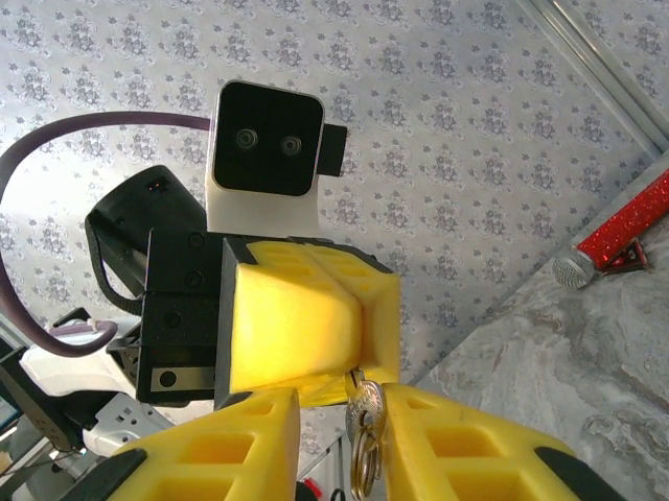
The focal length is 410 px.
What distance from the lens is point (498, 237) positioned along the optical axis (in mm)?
698

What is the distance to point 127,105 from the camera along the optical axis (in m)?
0.66

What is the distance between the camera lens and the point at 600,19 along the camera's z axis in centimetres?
60.7

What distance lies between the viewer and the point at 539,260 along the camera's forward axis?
704 mm

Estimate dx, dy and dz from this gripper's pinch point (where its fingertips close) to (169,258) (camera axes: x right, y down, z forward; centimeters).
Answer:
(-6.5, -3.2, 6.3)

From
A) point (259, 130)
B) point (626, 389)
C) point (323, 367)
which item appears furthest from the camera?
point (626, 389)

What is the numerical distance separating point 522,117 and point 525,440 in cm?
71.8

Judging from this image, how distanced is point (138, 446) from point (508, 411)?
1.616 ft

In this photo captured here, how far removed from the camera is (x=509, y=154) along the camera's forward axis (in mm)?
683

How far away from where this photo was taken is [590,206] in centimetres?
69.6

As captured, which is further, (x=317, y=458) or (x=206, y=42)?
(x=317, y=458)

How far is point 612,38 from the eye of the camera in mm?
612

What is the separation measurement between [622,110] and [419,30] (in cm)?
35.7

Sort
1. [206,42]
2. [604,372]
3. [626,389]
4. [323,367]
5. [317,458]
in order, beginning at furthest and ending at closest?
[317,458], [206,42], [604,372], [626,389], [323,367]

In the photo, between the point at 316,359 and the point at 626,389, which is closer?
the point at 316,359

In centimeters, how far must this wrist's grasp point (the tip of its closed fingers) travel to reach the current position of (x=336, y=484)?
62.5

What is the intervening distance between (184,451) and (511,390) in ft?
1.67

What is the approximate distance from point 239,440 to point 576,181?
766 mm

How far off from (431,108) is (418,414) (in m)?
0.67

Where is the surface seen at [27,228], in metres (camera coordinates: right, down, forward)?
(-0.492, -0.035, 0.644)

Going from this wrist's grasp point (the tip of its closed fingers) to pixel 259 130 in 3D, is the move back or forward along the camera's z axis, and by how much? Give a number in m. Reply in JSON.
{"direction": "forward", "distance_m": 0.060}

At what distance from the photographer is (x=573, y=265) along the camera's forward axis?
0.52 metres

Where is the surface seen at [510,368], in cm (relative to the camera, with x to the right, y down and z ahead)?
(22.6, 15.5, 52.8)

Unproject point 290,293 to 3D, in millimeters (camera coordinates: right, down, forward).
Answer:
(-11, 10, 93)

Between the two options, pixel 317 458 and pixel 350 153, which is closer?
pixel 350 153

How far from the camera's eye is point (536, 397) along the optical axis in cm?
45.4

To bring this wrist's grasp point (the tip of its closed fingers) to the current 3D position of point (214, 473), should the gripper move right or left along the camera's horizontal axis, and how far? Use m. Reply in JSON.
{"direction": "left", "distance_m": 0.019}
